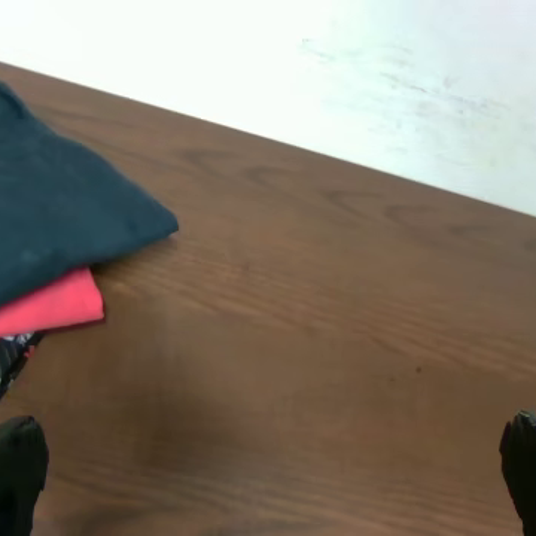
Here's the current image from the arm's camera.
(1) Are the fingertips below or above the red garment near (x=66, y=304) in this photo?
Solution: below
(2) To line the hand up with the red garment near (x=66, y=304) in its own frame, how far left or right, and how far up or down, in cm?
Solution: 16.5 to the left, 12.0 down
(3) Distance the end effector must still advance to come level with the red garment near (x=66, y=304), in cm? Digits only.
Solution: 25.8
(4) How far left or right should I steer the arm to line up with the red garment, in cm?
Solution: 16.5 to the left
